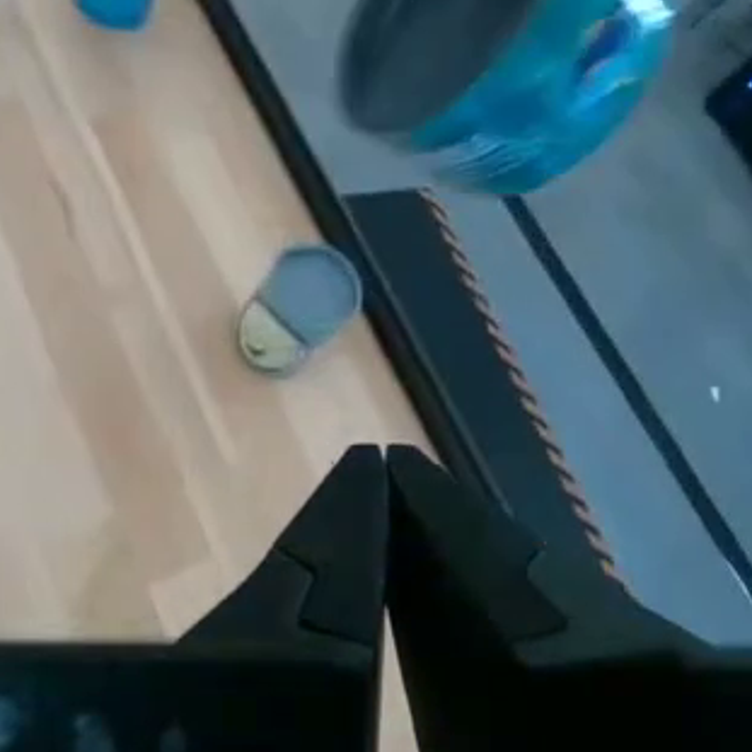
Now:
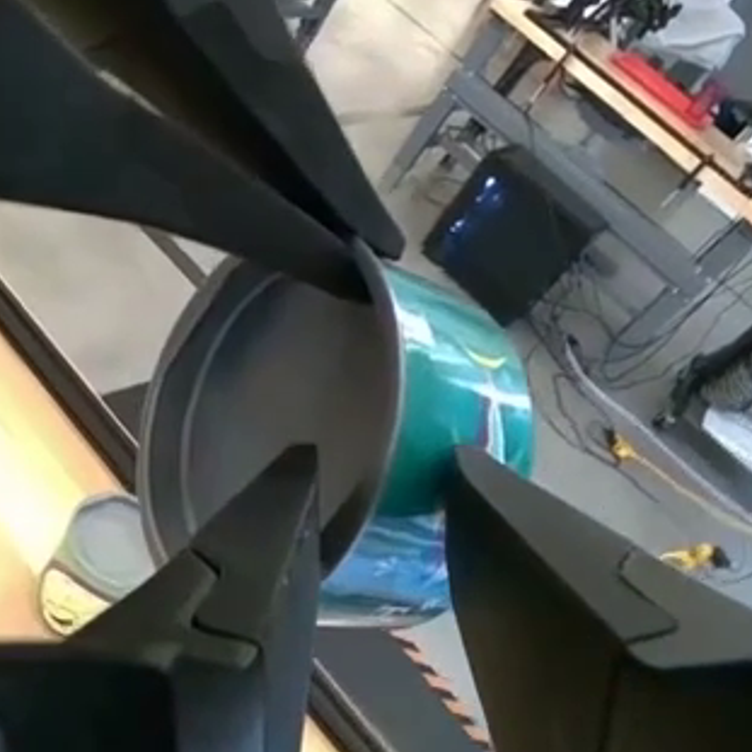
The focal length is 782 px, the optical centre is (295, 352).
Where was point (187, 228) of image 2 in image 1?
moved
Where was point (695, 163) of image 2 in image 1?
out of view
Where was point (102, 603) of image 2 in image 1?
[289, 336]
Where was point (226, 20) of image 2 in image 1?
moved
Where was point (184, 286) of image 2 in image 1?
hidden
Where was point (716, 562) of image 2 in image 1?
out of view
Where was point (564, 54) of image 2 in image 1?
out of view
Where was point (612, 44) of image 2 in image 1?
out of view
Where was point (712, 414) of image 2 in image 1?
out of view
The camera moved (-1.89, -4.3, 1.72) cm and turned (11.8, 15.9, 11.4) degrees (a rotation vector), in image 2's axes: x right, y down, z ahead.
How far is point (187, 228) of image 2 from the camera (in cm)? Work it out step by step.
Match in image 1: it moved, so can't triangulate
Estimated depth ~ 10.0 cm
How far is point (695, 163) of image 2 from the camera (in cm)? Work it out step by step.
Match in image 1: out of view, so can't triangulate
Estimated depth ~ 262.9 cm
